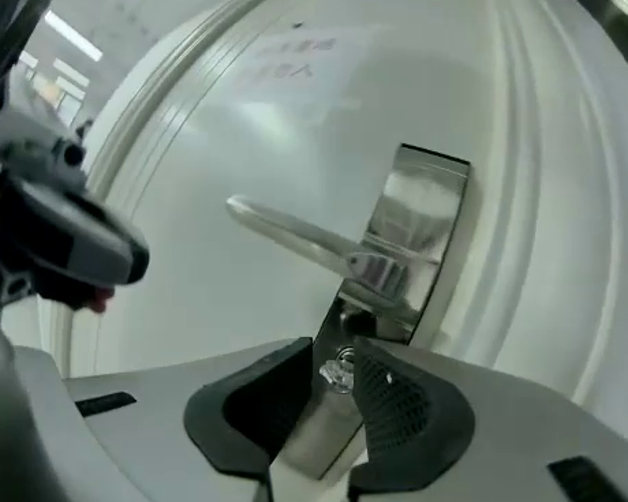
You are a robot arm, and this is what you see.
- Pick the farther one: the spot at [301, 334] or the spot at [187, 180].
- the spot at [187, 180]
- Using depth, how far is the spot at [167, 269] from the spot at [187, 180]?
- 13.6 centimetres
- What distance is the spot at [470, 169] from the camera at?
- 15.1 centimetres
